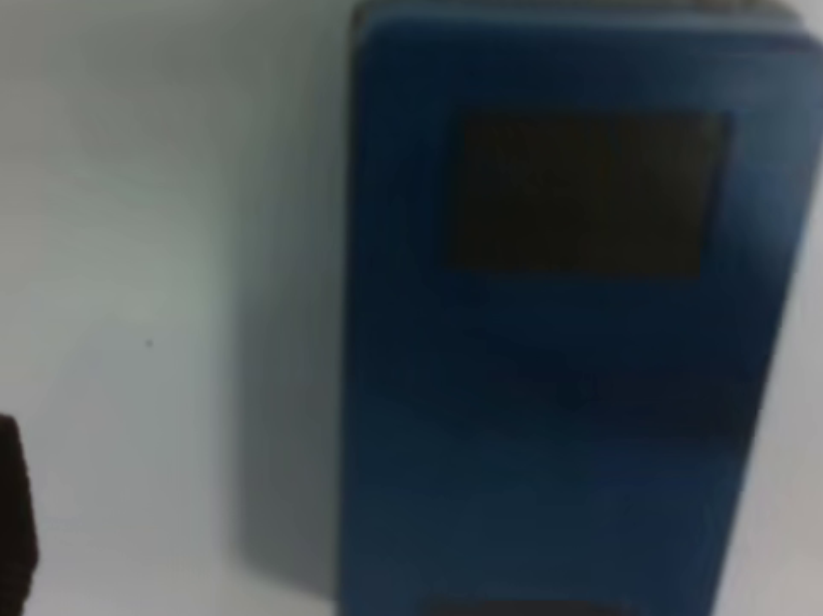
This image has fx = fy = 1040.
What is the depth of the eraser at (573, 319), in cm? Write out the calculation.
Real size ≈ 5.5 cm
Edge pixels: (345, 313), (779, 325)
Apparent size = √((779 - 345)² + (325 - 313)²) = 434 px
Distance from the camera = focal length · real size / apparent size = 1040 · 5.5 / 434 = 13.2 cm
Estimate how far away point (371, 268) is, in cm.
13.1
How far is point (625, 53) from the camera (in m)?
0.12
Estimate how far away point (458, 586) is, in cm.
14.9
